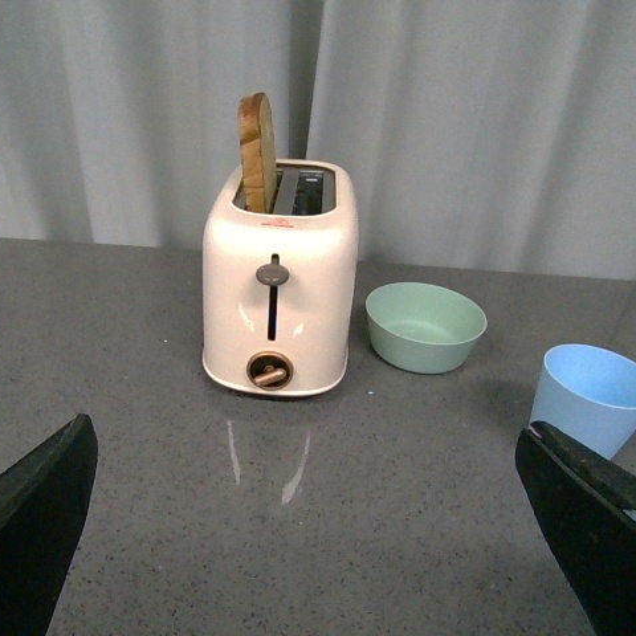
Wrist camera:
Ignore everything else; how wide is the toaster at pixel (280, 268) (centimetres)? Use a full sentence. A gripper closing on the toaster at pixel (280, 268) needs an opening of about 12.0 cm.
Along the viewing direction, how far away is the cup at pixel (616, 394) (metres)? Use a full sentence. Relative to the camera, the cup at pixel (616, 394) sits at a depth of 0.413 m.
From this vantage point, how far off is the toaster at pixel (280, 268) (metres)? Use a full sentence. From the lens, the toaster at pixel (280, 268) is about 0.384 m away.
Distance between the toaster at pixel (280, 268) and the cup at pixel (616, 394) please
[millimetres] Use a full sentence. In the real scene, the toaster at pixel (280, 268) and the cup at pixel (616, 394) are separated by 285 mm, point to point.
